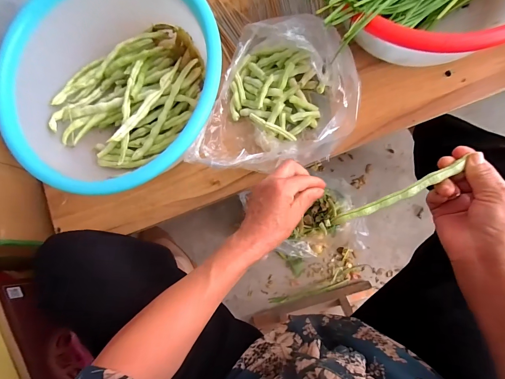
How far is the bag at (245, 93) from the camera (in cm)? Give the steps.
Edges: (184, 160), (338, 32)
Real size ≈ 31.8 cm
Size in pixels = √((338 − 184)² + (160 − 32)²) = 200 px
Focal length ≈ 270 px
Depth = focal length × real size / size in pixels = 270 × 31.8 / 200 = 42.9 cm
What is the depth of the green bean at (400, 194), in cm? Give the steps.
Edges: (335, 224), (465, 163)
Real size ≈ 17.0 cm
Size in pixels = √((465 − 335)² + (224 − 163)²) = 144 px
Depth = focal length × real size / size in pixels = 270 × 17.0 / 144 = 31.9 cm
